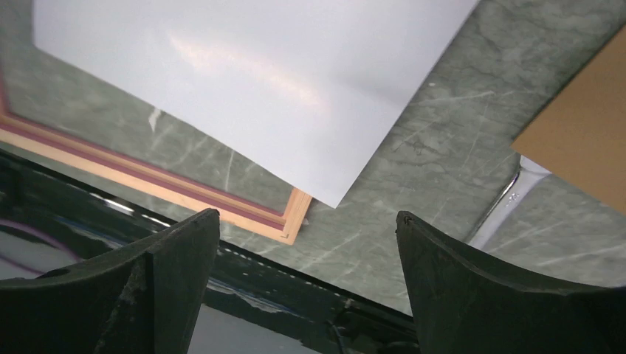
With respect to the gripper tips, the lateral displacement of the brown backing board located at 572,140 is 20 centimeters to the right.
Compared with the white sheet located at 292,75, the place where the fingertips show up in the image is lower.
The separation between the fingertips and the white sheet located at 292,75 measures 15 centimeters.
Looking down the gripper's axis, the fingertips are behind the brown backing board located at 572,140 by 10 centimeters.
